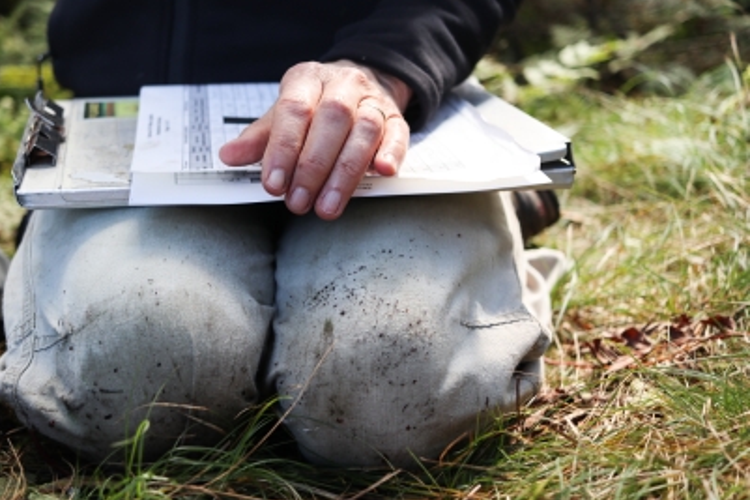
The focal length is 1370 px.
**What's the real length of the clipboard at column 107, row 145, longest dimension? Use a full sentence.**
In real life, the clipboard at column 107, row 145 is about 34 cm long.

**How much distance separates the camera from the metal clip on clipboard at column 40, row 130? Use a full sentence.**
The depth at the metal clip on clipboard at column 40, row 130 is 84 cm.

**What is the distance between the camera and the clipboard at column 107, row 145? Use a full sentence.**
From the viewpoint of this photo, the clipboard at column 107, row 145 is 87 cm away.

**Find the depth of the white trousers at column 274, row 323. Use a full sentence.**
The white trousers at column 274, row 323 are at a depth of 81 cm.

